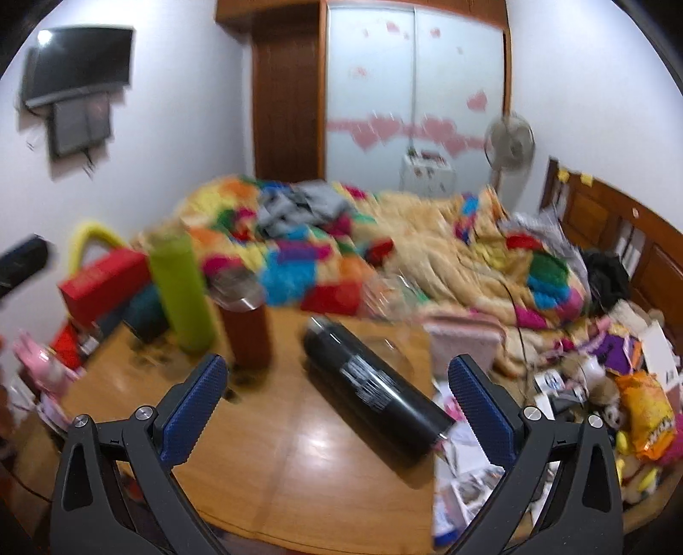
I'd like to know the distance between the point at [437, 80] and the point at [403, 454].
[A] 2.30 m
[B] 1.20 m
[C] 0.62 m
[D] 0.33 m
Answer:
A
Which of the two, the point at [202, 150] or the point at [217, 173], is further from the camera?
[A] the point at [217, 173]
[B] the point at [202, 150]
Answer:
A
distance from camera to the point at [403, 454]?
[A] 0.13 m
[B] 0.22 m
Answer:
B
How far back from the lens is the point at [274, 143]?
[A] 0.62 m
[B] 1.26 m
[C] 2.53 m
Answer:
C
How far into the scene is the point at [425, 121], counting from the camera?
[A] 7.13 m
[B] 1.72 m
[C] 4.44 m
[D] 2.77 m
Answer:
B
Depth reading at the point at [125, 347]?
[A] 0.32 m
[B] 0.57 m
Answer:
A
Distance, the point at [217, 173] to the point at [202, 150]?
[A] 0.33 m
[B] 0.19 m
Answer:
A
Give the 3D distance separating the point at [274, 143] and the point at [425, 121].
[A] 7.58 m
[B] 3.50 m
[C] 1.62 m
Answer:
C
